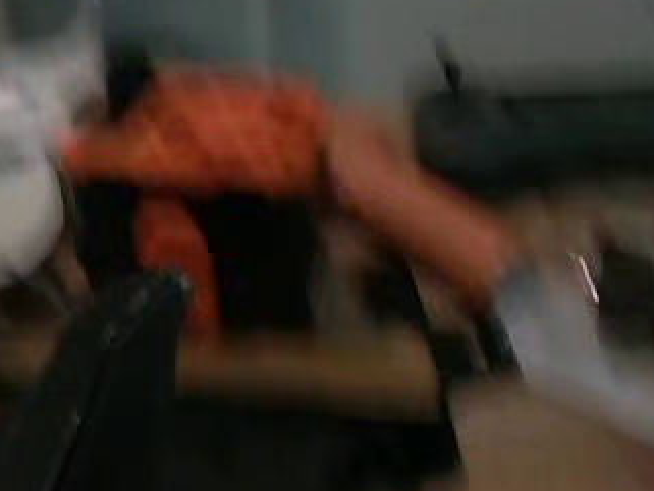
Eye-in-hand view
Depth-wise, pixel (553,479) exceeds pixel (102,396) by 17.6 cm.
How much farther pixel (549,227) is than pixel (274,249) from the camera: 8.9 cm.
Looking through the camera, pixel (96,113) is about 26.0 cm away.
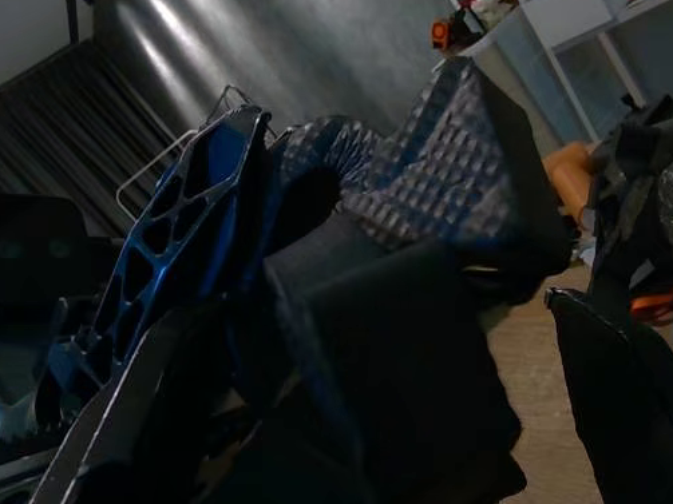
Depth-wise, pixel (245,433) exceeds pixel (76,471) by 4.1 cm.
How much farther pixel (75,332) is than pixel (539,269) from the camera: 4.9 cm.
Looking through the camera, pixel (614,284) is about 35.5 cm away.
